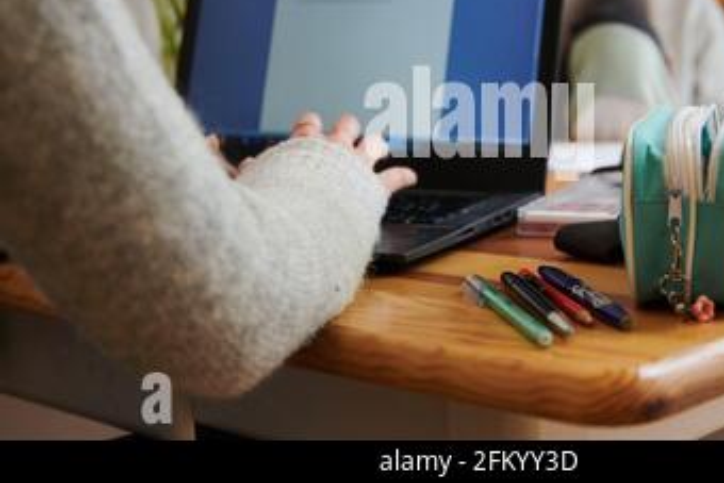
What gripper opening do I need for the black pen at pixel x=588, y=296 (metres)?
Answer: 0.012 metres, roughly.
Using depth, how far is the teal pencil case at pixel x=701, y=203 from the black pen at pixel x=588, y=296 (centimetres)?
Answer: Best guess: 10.6 centimetres.
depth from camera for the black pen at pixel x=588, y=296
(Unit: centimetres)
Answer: 130.4 centimetres.
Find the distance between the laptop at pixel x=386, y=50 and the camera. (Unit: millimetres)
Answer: Approximately 1729 millimetres.
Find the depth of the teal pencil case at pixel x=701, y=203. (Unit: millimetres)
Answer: About 1288 millimetres.
